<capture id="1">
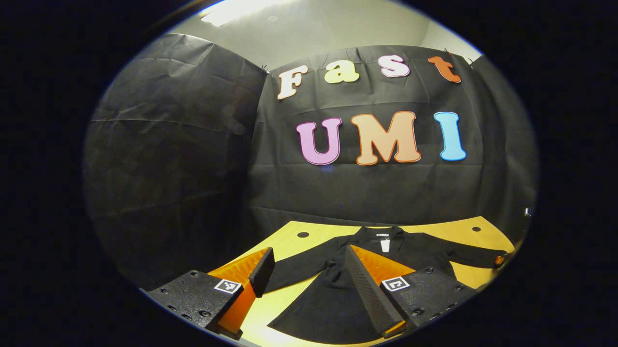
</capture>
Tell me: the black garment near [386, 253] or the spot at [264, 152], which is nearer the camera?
the black garment near [386, 253]
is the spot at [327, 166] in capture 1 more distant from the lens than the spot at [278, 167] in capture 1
nope
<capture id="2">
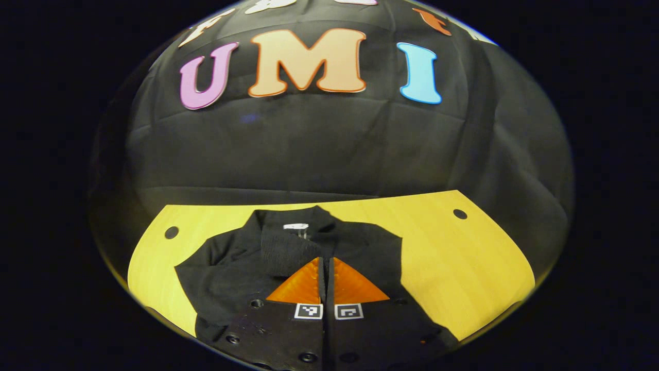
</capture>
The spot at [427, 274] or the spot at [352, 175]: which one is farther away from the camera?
the spot at [352, 175]
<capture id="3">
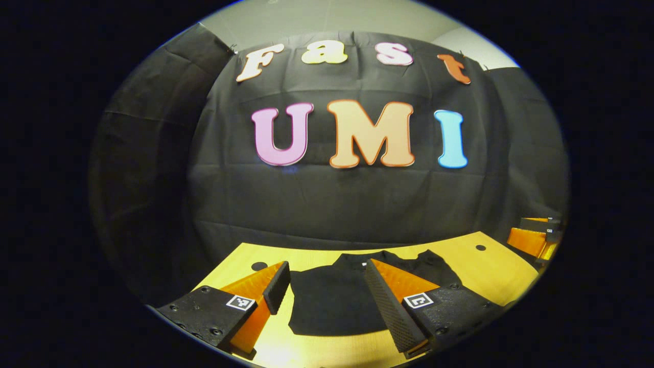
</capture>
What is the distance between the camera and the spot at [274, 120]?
approx. 63.5cm
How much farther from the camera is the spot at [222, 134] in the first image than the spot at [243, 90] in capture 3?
13.6cm
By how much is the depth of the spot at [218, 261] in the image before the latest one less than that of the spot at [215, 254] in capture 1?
44.8cm
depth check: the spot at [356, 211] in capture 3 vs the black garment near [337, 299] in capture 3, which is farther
the spot at [356, 211] in capture 3
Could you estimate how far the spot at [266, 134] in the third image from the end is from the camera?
approx. 105.4cm
